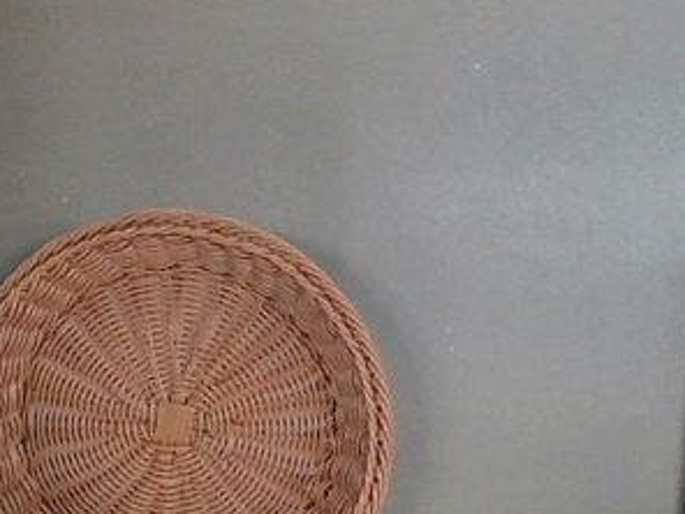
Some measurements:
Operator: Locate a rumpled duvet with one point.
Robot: Not in this picture.
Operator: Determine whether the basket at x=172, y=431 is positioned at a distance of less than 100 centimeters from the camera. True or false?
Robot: True.
